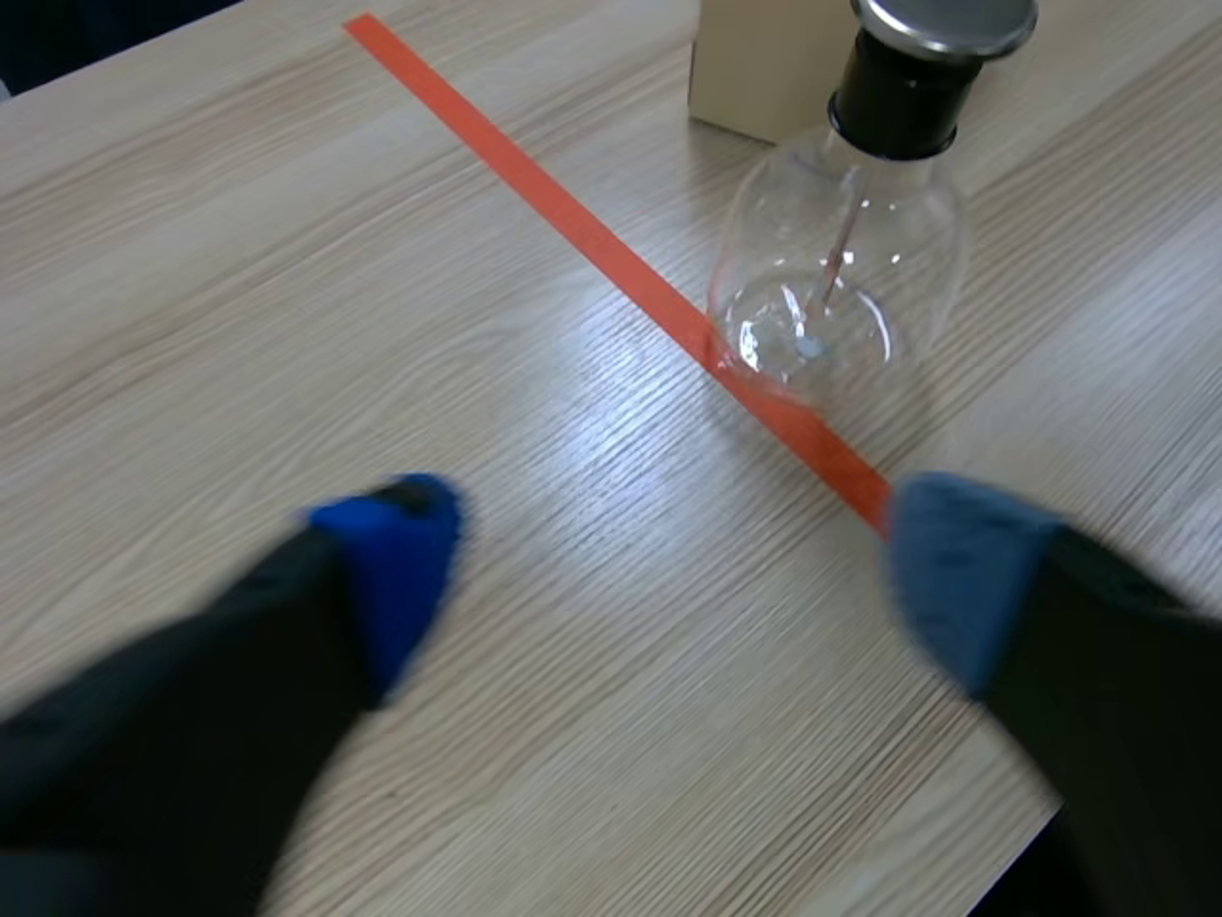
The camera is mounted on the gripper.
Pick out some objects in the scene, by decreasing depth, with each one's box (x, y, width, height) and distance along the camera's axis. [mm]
cardboard box: [689, 0, 170, 143]; 359 mm
red tape strip: [346, 13, 544, 524]; 311 mm
clear glass bottle: [708, 0, 327, 418]; 258 mm

